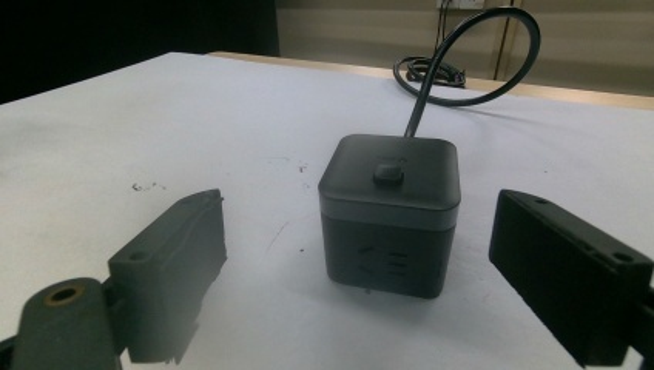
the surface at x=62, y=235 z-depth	0.220 m
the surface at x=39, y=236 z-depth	0.221 m
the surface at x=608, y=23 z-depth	1.089 m
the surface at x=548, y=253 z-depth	0.074 m
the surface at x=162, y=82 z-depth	0.477 m
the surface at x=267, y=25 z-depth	1.397 m
